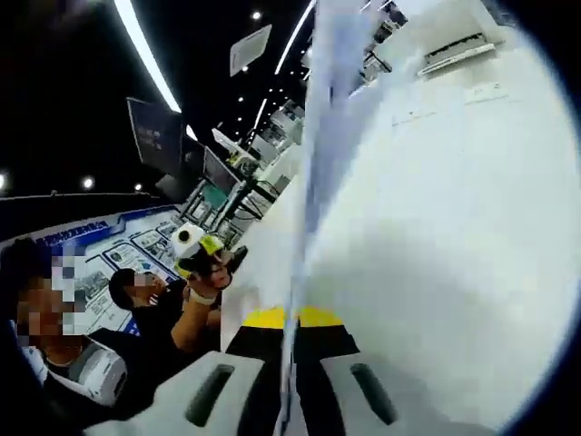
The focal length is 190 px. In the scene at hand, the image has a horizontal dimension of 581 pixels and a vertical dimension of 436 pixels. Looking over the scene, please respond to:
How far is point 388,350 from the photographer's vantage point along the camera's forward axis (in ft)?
0.329

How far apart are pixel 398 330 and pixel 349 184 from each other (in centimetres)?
26.2

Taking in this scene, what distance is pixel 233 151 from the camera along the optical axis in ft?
11.202

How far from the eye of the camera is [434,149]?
180 millimetres

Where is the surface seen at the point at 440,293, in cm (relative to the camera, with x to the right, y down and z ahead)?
(10.4, 5.1, 9.5)

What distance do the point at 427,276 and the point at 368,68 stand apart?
3.514 m

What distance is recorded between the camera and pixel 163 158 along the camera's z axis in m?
0.872

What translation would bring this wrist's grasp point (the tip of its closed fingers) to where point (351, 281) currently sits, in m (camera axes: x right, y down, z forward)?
(0.050, 0.006, 0.054)

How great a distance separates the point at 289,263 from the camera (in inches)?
12.66

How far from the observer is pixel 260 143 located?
3.839m

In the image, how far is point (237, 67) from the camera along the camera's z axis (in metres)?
2.498

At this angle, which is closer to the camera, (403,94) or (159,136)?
(403,94)

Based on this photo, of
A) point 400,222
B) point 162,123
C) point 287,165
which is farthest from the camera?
point 287,165

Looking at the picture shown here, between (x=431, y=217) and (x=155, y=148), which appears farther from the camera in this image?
(x=155, y=148)

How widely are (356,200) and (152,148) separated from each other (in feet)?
3.514

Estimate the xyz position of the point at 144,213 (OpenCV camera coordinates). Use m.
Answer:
(-3.131, -0.147, 3.208)

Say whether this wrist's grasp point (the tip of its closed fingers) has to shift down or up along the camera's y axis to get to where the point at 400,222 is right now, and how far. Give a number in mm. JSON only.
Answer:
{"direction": "up", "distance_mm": 53}

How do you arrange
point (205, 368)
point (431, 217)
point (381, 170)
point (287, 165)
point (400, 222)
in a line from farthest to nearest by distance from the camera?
point (287, 165)
point (381, 170)
point (400, 222)
point (431, 217)
point (205, 368)

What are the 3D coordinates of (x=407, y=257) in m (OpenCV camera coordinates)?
(0.101, 0.032, 0.142)

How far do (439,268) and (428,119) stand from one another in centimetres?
25.7

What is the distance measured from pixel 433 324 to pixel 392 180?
7.51 inches

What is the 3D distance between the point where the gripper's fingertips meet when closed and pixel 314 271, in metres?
0.122

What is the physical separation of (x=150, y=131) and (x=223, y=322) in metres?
0.893

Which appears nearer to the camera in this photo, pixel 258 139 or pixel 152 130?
pixel 152 130

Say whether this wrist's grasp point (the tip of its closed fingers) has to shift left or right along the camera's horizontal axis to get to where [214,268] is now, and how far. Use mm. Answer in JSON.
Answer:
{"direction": "left", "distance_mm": 157}

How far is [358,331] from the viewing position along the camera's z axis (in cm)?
13.4

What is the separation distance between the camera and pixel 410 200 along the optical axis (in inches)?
6.98
